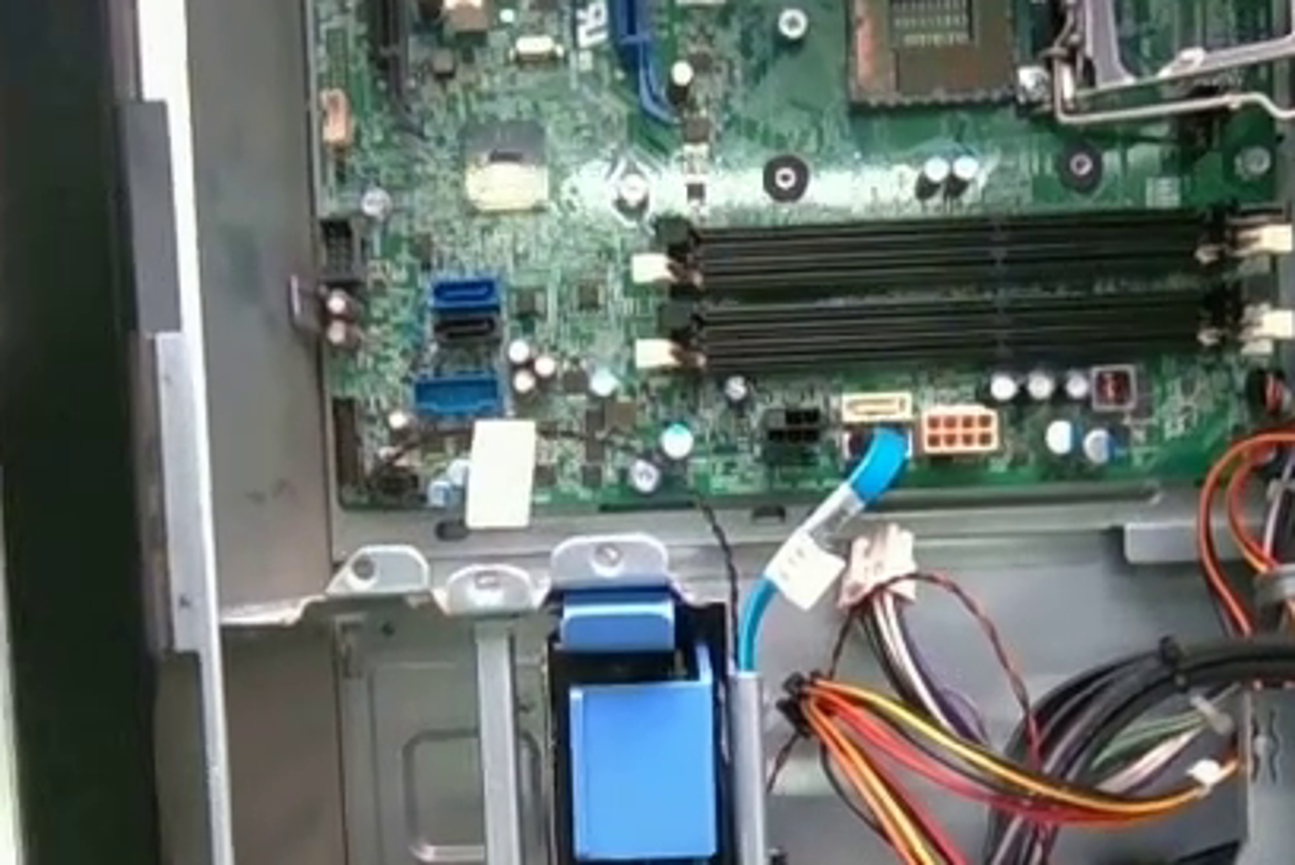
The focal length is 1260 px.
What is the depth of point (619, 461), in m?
0.323
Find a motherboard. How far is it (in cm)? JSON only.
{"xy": [710, 188], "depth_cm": 32.0}
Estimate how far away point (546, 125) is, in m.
0.320
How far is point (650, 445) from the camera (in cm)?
32.2
